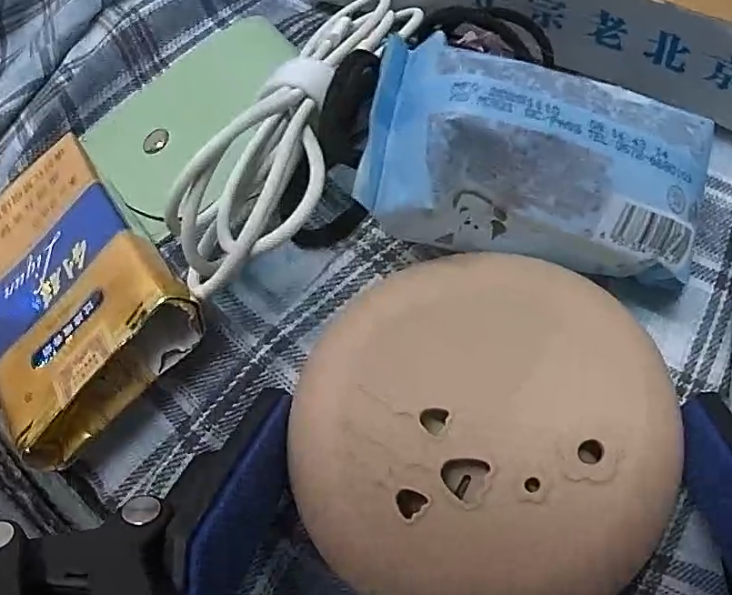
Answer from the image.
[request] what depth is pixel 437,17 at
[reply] Around 14.5 centimetres
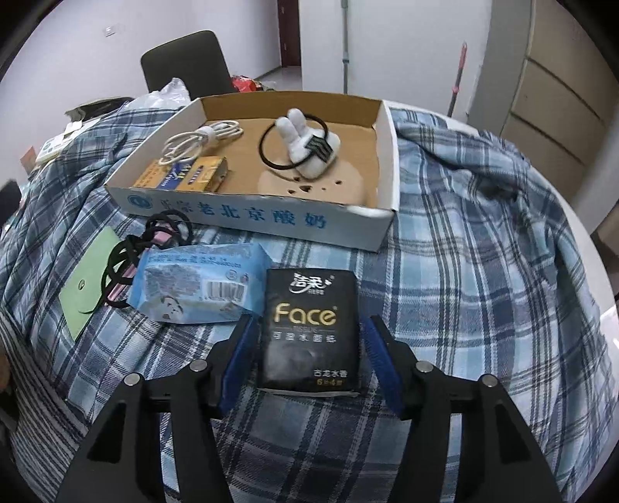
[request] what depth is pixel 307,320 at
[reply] Around 11.0 centimetres
